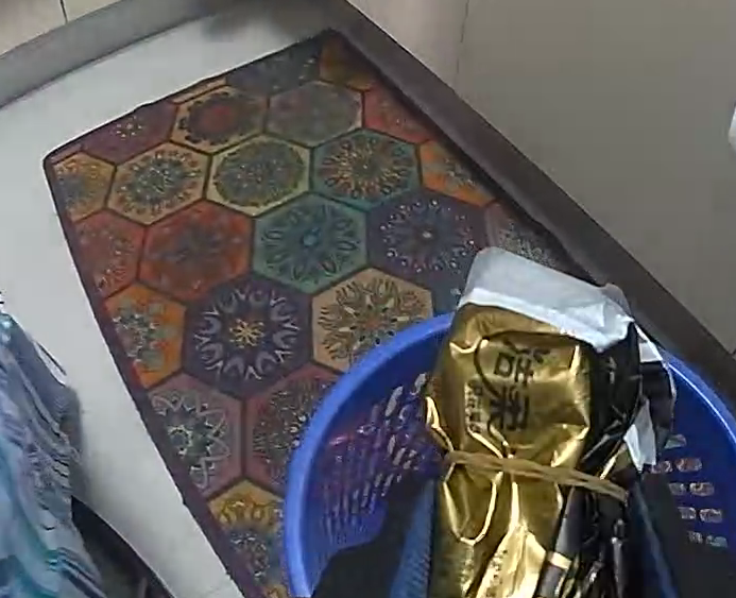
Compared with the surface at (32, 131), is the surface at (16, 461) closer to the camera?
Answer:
Yes.
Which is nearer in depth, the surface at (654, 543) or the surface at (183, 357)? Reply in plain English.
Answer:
The surface at (654, 543) is in front.
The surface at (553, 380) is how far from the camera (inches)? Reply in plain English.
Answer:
The camera is 4.2 inches from the surface at (553, 380).
